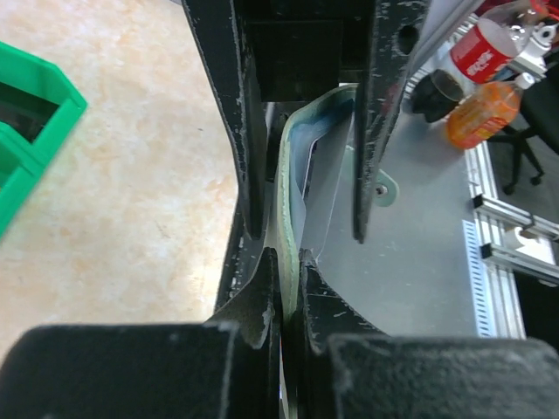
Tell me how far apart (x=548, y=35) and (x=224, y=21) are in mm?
1492

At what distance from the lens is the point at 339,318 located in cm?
8.3

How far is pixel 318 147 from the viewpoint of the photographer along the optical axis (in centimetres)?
14.6

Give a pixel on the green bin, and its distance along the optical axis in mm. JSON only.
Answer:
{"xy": [21, 127], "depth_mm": 481}

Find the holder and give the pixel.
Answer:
(291, 187)

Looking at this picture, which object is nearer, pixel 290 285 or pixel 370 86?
pixel 290 285

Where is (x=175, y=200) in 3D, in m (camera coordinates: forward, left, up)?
(0.562, 0.153, 0.014)

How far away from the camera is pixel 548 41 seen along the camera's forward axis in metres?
1.210

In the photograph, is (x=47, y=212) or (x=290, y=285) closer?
(x=290, y=285)

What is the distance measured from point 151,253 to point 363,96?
437mm

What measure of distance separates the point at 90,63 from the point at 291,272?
632 millimetres

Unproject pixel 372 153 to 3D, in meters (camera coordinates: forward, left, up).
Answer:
(0.143, -0.036, 0.021)

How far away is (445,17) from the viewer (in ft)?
2.496

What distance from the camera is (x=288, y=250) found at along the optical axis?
113 millimetres

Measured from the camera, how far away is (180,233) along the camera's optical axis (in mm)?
542

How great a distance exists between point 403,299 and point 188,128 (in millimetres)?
467

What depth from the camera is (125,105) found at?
59.9 centimetres

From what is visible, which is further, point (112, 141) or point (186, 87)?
point (186, 87)

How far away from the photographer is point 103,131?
56.3 cm
